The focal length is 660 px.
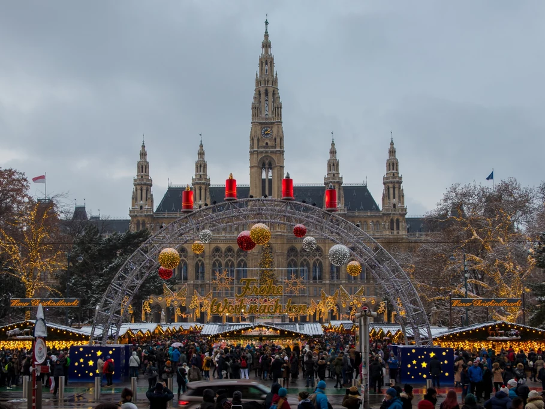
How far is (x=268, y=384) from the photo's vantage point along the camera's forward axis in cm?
2597

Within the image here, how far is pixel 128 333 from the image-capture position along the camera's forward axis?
3917 centimetres

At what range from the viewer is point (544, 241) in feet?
112

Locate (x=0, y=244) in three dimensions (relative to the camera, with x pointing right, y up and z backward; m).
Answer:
(-16.31, -2.43, -39.87)

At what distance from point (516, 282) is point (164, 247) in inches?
973

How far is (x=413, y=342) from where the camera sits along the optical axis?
1332 inches

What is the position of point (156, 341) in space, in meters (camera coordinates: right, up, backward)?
(-6.81, -8.06, -39.04)

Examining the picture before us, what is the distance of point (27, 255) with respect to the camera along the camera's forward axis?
161 feet

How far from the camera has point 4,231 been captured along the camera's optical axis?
135ft

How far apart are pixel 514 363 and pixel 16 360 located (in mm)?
19143

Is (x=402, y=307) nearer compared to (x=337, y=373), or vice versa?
(x=337, y=373)

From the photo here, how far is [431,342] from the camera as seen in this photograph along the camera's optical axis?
25.2 metres

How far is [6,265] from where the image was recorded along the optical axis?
44.5 m

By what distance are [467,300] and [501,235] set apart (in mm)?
15416

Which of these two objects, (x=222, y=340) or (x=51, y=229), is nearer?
(x=222, y=340)

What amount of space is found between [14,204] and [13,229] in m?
2.61

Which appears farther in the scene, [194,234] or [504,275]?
[504,275]

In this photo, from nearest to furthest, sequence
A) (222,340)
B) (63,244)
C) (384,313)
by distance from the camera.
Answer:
(222,340) → (63,244) → (384,313)

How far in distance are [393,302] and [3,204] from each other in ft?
96.6

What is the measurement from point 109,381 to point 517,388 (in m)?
16.5

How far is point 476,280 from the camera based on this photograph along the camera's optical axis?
138ft

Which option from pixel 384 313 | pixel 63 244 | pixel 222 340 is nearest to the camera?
pixel 222 340

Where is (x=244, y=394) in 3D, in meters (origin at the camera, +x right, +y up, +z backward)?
(-0.59, -3.94, -13.79)
